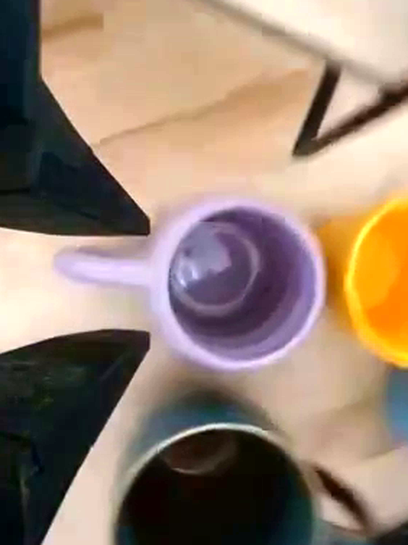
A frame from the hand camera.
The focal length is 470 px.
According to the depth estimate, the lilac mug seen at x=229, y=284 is 11.7 inches from the camera.
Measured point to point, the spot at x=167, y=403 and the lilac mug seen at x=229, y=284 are 3.7 inches apart.
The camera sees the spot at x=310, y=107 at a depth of 12.3 inches.
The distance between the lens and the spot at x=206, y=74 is 12.0 inches.
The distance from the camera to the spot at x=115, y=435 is 12.6 inches.
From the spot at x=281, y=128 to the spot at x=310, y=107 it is 1.0 inches.
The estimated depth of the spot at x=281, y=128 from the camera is 12.3 inches.
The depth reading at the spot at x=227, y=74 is 12.0 inches.
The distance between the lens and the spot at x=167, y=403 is 12.7 inches.
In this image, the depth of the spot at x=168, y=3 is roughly 11.7 inches.
